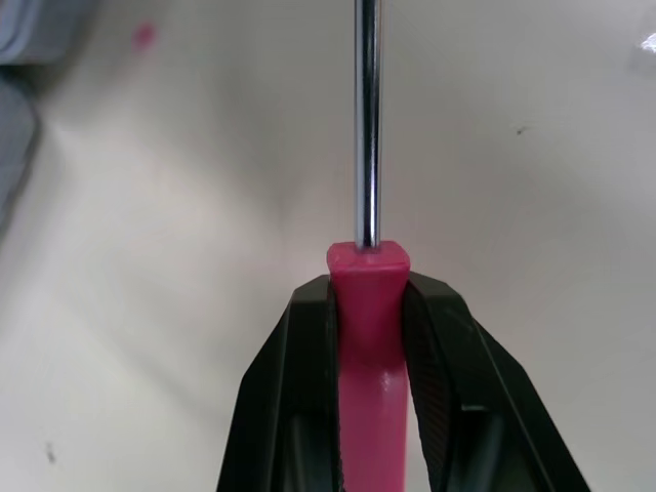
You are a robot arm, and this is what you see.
What's the camera depth reading for the spot at 19,31? Give it in inches.
Answer: 5.0 in.
What's the camera depth reading for the spot at 224,213? Give it in inches.
Answer: 5.5 in.
What's the camera depth reading for the spot at 535,98? Give it in inches.
Answer: 4.1 in.
What's the camera depth reading for the spot at 283,179? Give it in inches.
Answer: 5.0 in.
